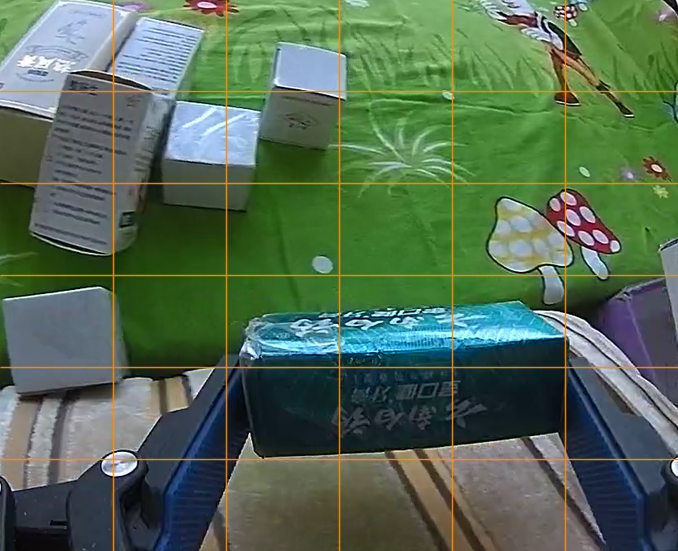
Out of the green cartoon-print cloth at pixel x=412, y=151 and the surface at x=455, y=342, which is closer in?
The surface at x=455, y=342.
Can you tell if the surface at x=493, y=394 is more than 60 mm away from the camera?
Yes.
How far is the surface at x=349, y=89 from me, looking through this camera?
Approx. 324 mm.
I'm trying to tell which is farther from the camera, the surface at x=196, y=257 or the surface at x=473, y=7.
The surface at x=473, y=7.
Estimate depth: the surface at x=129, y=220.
Approx. 206 mm.
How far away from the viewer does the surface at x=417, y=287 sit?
Approx. 261 mm.
